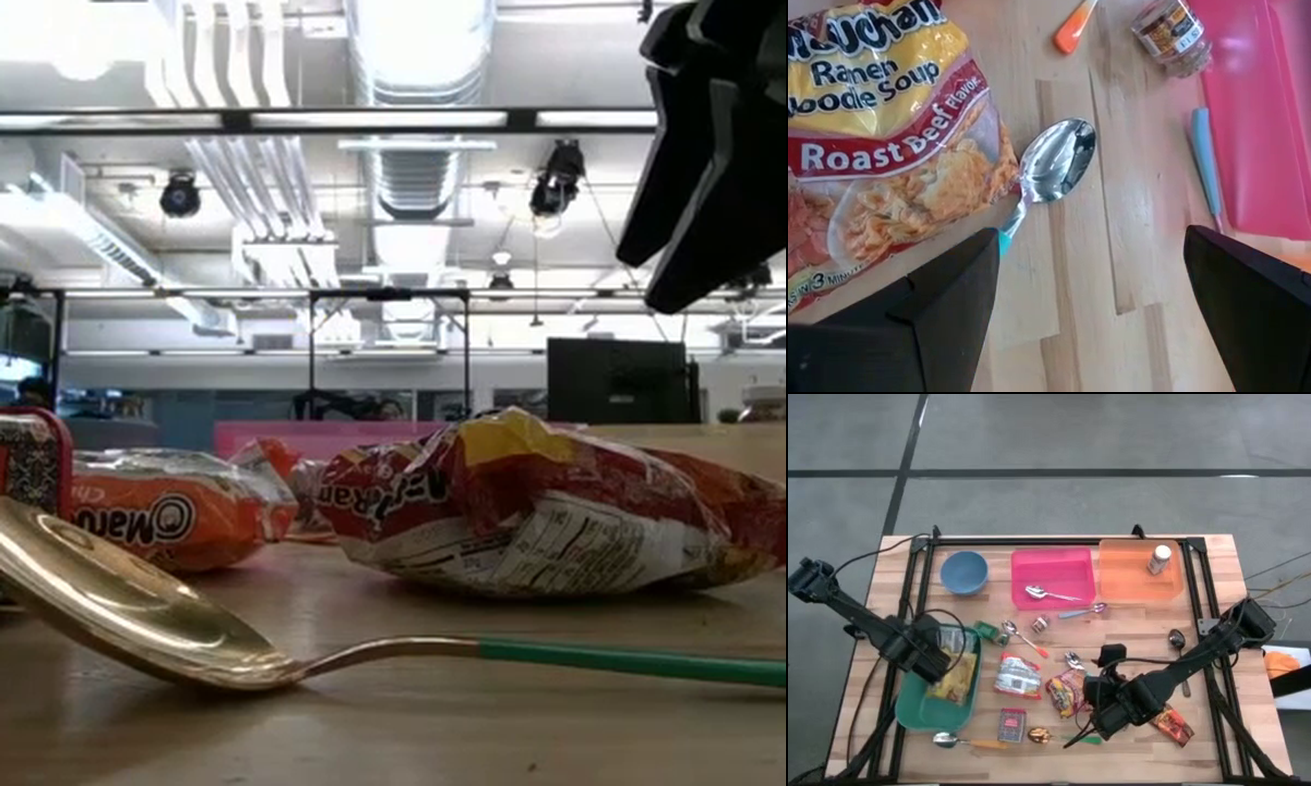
1. What's the remaining forward stroke to the ramen packet at <851, 152> in centimeters?
Looks like 3.4 centimetres.
2. Lateral offset, tool tip to the ramen packet at <851, 152> in centimeters?
Best guess: 8.8 centimetres left.
3. Would the jaws have to travel up or down in the wrist-cam image to be aimed directly at the ramen packet at <851, 152>?
Up, in the camera frame.
